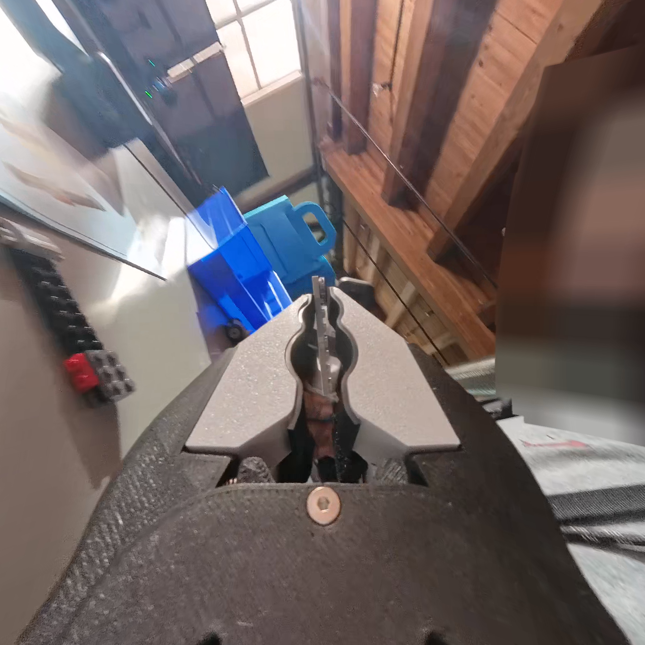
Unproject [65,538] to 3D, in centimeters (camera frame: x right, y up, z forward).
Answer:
(-8.1, -6.8, 8.5)

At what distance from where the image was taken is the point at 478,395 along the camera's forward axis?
3753 millimetres

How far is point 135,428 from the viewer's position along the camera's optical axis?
13.5 cm

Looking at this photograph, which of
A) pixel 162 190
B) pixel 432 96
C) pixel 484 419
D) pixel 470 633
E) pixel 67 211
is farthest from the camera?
pixel 432 96

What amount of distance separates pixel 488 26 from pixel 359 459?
346.3cm

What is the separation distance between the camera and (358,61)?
345.5 cm

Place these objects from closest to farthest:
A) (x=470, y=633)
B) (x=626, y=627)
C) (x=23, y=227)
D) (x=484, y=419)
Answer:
(x=470, y=633)
(x=484, y=419)
(x=626, y=627)
(x=23, y=227)

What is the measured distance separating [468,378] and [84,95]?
431.3 cm

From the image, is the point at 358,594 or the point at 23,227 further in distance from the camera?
the point at 23,227

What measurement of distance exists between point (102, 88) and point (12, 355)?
36.9 centimetres

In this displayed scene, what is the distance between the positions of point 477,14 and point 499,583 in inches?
141.22

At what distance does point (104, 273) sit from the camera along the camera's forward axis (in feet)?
0.606

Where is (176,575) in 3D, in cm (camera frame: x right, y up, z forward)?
(-2.3, -4.0, 4.2)

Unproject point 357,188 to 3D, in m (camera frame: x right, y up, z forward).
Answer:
(0.598, 2.297, 4.655)

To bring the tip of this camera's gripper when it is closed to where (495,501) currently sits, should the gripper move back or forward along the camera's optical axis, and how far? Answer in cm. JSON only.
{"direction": "back", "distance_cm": 9.8}

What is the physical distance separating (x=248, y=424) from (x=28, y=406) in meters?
0.089

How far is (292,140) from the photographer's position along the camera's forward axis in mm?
4661

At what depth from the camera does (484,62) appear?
2.356 meters

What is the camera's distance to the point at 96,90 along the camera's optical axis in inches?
11.98

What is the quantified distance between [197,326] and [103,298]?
12.5 cm

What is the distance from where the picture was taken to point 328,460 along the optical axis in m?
0.235

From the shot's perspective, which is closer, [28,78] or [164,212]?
[28,78]

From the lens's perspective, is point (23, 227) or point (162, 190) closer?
point (23, 227)

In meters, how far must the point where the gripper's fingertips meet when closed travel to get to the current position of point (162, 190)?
0.511

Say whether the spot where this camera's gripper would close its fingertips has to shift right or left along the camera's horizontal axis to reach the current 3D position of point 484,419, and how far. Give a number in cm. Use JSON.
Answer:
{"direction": "right", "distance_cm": 4.2}

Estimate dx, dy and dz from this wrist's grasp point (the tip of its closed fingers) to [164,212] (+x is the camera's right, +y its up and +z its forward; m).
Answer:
(-0.250, 0.158, 0.275)

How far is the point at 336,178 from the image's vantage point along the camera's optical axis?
4.864 metres
